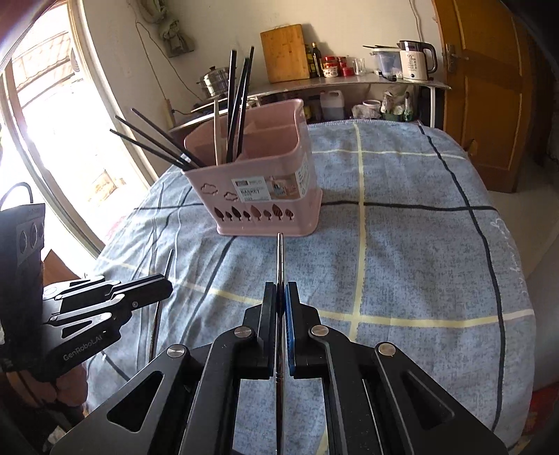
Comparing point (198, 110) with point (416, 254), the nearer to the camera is point (416, 254).
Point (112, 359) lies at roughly 19 cm from the camera.
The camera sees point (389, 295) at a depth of 18 cm.
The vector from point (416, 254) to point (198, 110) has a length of 150 cm.
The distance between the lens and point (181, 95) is 133 cm.
